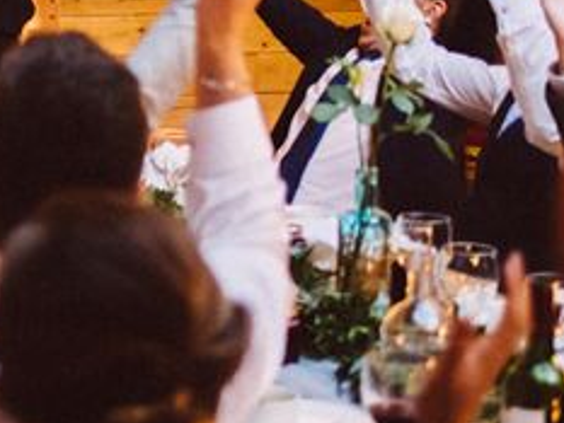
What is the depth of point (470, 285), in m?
2.623
